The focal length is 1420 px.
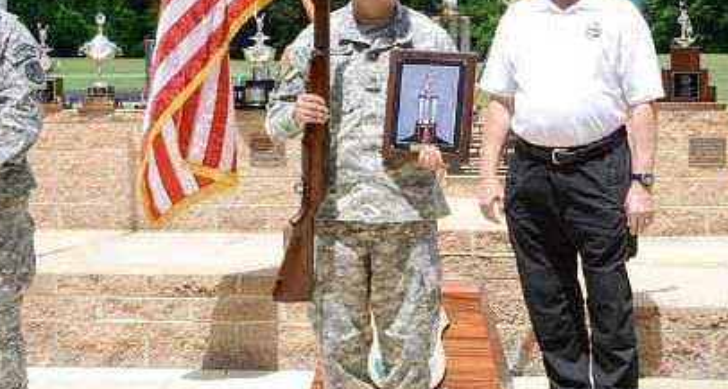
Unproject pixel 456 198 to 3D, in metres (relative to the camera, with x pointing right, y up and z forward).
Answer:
(0.72, -0.03, 10.98)

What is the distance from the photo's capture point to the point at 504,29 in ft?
14.8

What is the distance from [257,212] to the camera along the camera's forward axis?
1075 centimetres

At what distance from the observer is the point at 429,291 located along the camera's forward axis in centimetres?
433

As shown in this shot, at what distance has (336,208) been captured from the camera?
4.32 m

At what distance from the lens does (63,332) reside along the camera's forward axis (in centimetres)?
616

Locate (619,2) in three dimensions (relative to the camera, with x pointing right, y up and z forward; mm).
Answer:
(799, 599, 4400)

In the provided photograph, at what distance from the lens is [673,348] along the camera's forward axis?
19.1ft

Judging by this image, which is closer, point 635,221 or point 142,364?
point 635,221

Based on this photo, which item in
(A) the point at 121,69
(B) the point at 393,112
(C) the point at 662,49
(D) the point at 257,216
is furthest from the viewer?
(C) the point at 662,49

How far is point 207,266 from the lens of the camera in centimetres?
648

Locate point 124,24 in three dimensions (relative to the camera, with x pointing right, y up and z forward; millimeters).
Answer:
(-8382, 5967, 49685)

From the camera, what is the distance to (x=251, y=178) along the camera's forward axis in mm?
10755

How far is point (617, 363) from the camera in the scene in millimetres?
4541

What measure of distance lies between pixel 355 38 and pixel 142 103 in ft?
36.6

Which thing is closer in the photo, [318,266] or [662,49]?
[318,266]

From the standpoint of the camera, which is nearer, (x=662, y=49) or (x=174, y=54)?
(x=174, y=54)

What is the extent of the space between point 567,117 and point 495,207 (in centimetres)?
37

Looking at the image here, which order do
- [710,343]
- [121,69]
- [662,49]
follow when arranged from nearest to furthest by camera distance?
1. [710,343]
2. [121,69]
3. [662,49]

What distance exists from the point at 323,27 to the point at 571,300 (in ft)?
4.05

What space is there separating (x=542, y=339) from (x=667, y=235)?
6314mm

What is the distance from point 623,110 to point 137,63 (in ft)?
117

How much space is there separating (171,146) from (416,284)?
2.07m
